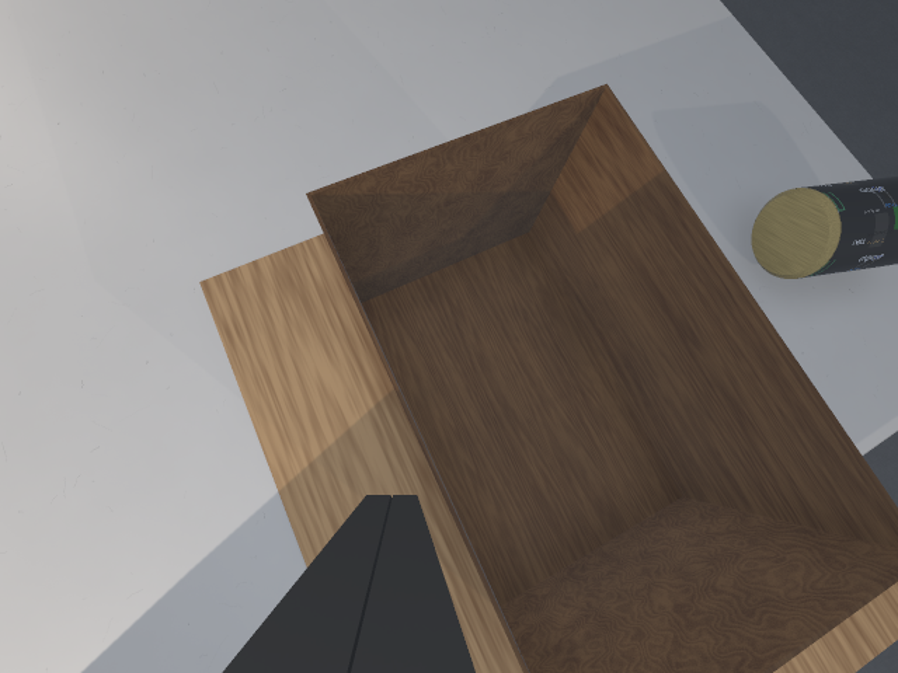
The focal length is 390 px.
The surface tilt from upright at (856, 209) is 88°.
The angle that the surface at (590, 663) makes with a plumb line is 0°.
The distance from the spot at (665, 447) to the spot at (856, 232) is 21.5 cm.
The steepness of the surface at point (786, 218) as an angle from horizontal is 90°.
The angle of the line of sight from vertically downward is 15°.
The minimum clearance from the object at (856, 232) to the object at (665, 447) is 17.0 cm.
